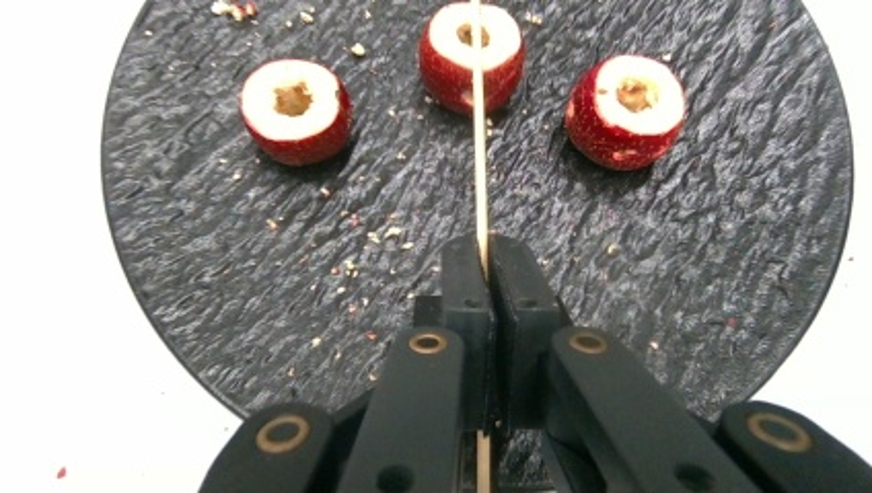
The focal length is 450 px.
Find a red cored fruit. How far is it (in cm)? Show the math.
Pixel: (626, 107)
Edge pixels: (586, 153), (668, 70)
Size in the image = √((668 − 586)² + (153 − 70)²) = 117 px
Physical size ≈ 3.1 cm
Distance from the camera = focal length × physical size ÷ size in the image = 450 × 3.1 ÷ 117 = 11.9 cm
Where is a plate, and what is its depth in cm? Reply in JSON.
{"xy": [280, 257], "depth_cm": 12.1}
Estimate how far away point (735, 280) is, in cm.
11.6
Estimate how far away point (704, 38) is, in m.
0.14
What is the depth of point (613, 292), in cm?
12.0
